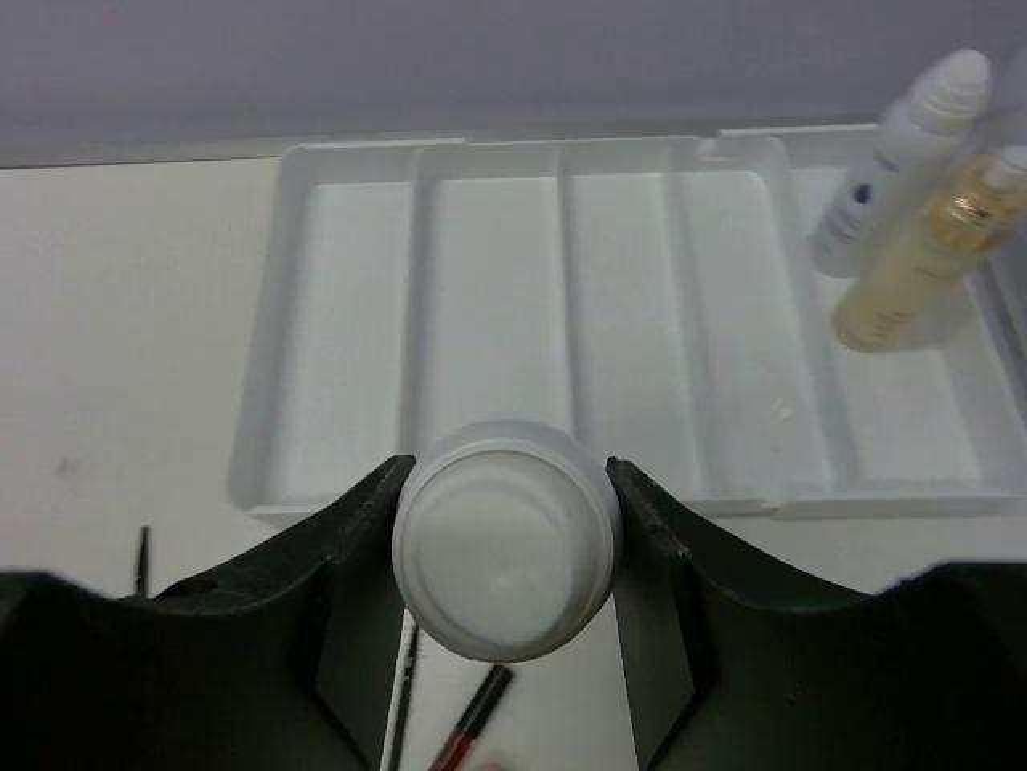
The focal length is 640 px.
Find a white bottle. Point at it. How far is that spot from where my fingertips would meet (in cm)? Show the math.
Where the fingertips would meet: pixel (508, 471), depth ≈ 14.9 cm
White bottle: pixel (925, 127), depth ≈ 32.5 cm
Ahead = object depth - fingertip depth = 32.5 - 14.9 = 17.6 cm
Right of the fingertips ≈ 21.7 cm
Down from the fingertips ≈ -15.3 cm
Straight-line distance = √(ahead² + right² + down²) = √(17.6² + 21.7² + (-15.3)²) = 31.9 cm
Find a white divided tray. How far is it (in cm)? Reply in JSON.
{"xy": [621, 293], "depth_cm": 43.7}
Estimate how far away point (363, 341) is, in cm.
43.0
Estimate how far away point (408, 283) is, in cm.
43.5
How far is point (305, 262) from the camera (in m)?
0.458
